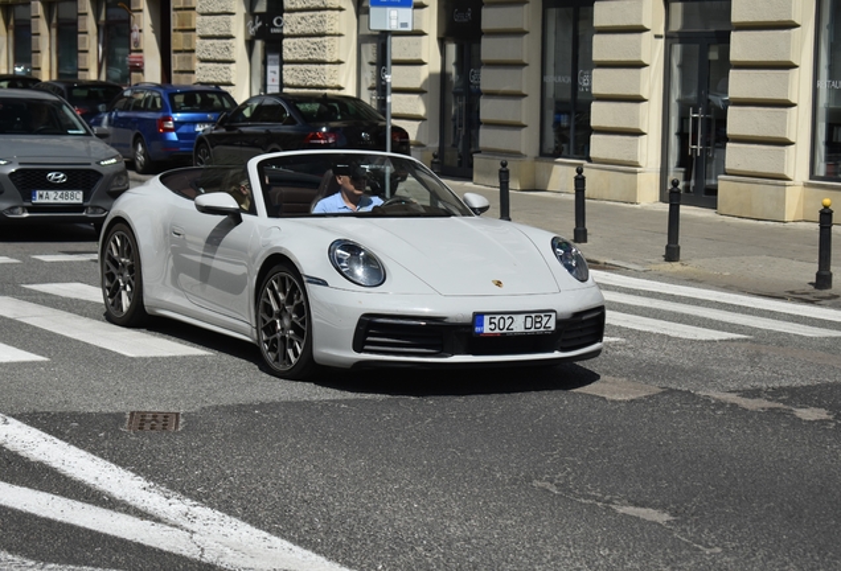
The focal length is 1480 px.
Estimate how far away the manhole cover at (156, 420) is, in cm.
678.1
